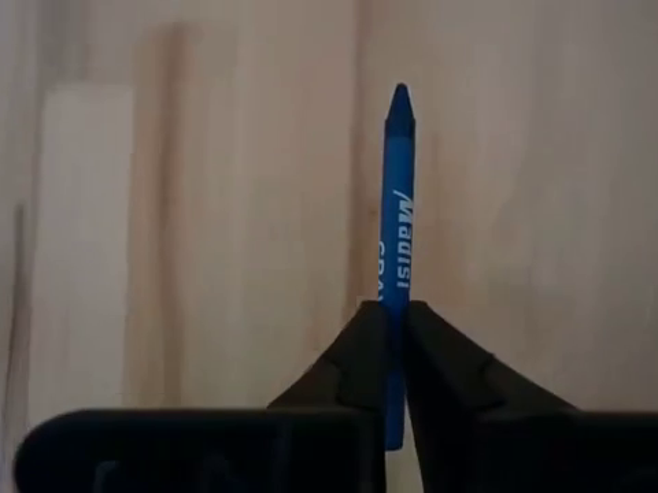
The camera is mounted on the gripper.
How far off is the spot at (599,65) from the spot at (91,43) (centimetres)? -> 20.5
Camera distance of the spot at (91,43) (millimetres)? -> 195
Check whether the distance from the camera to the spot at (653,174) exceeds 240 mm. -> no
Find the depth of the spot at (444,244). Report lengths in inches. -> 6.6
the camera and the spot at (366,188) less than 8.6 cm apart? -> no
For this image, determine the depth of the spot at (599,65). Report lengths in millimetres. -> 157
